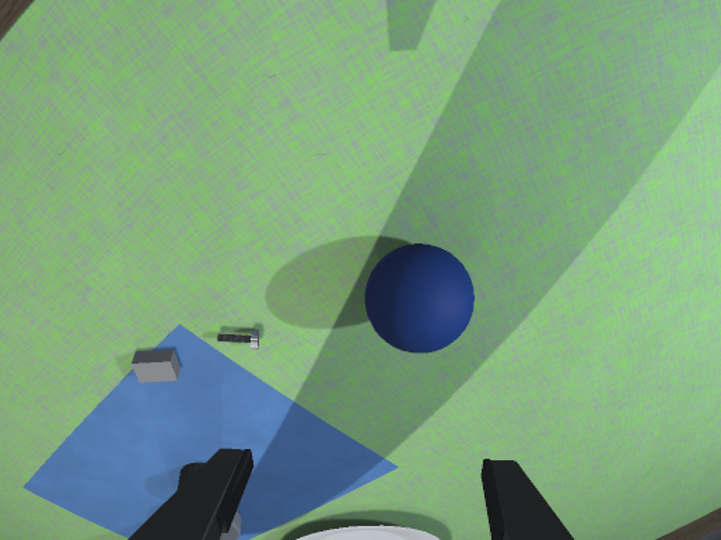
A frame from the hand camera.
### How much more must the gripper move forward for its fingers to be level with the block at 156,365, in inches? Reply in plain English.
The approach depth from the fingertips to the block at 156,365 is about 7.0 inches.

### Side of the bolt at 242,339 with respect to the end effector: left or right? Reply in plain English.
Horizontally, the bolt at 242,339 is offset from the gripper to the left.

### How far is it, along the gripper's heading, from the fingertips to the ball at 419,298, in inches? Reply in plain English.
Projected onto the approach axis, the distance from the fingertips to the ball at 419,298 comes to 5.3 inches.

### What's the planar correction from the current tool axis to the surface at 451,136, in inches? Reply in plain English.
The planar move that aligns the end effector with the surface at 451,136 is 1.4 inches right and 3.5 inches up.

### How far from the tips of my gripper is the surface at 244,280, in inches? Reply in plain English.
The gap from the gripper tips to the surface at 244,280 is around 8.1 inches.

### Are the gripper and the ball at 419,298 aligned to within 2 inches? (Y/N)
Y

### How far left or right, up or down, and forward or back must the fingertips move to reach the surface at 21,51, in inches? Reply in plain English.
The end effector reaches the surface at 21,51 with its fingertips after moving 7.9 inches left, 6.4 inches up and 4.5 inches forward.

### Tell me whether the jaws would still fall short of the bolt at 242,339 once pushed 18 inches along their axis. (Y/N)
N

